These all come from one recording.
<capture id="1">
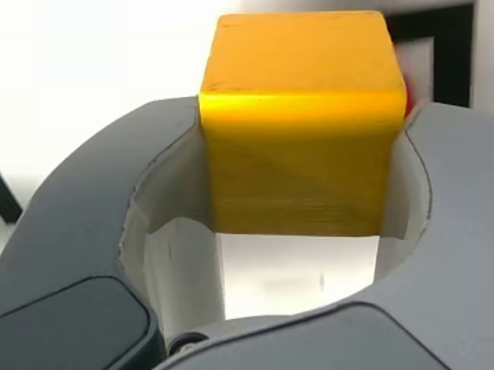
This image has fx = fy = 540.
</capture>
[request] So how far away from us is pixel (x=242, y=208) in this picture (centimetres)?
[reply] About 11.6 centimeters
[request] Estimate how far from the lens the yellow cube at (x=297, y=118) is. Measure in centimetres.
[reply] About 10.2 centimeters
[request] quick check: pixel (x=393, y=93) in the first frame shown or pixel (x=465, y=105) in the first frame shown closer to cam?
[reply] Pixel (x=393, y=93) in the first frame shown
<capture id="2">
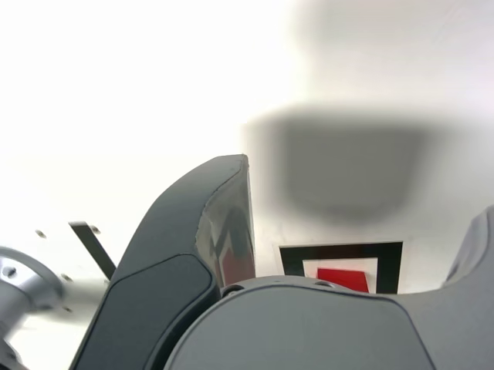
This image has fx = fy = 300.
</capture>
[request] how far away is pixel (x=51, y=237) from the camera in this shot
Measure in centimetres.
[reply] About 29.6 centimeters
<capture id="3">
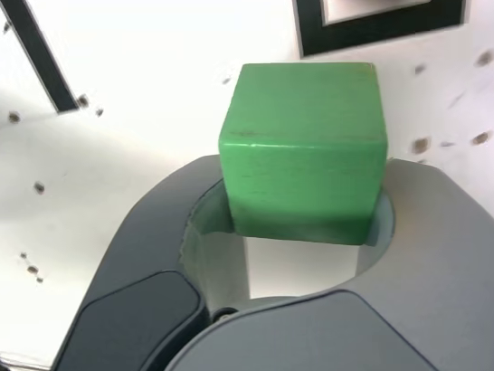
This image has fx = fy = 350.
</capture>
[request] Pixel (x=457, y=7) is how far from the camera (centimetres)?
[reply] About 21.0 centimeters
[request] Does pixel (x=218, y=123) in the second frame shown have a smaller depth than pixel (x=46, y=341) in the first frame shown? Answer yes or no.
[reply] No
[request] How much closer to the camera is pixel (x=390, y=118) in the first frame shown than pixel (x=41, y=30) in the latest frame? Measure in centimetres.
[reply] 13.8 centimeters
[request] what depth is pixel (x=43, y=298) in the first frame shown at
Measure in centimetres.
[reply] About 7.3 centimeters
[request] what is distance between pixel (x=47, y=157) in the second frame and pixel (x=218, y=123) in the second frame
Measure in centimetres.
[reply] About 14.7 centimeters
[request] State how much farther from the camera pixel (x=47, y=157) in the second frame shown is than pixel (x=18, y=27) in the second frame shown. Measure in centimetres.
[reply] About 5.6 centimeters
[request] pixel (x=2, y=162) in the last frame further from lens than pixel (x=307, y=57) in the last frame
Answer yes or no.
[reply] Yes
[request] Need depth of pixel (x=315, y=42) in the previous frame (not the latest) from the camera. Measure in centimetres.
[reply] About 16.3 centimeters
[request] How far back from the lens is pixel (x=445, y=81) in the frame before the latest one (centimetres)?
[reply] About 16.4 centimeters
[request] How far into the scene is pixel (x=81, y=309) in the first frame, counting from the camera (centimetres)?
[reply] About 7.1 centimeters
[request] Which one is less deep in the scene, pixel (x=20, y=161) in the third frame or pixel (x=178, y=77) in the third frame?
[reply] Pixel (x=178, y=77) in the third frame
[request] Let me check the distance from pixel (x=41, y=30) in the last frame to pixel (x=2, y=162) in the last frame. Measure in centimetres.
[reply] About 12.9 centimeters
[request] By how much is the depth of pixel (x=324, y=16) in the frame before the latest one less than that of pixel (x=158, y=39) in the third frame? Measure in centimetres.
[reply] 7.9 centimeters
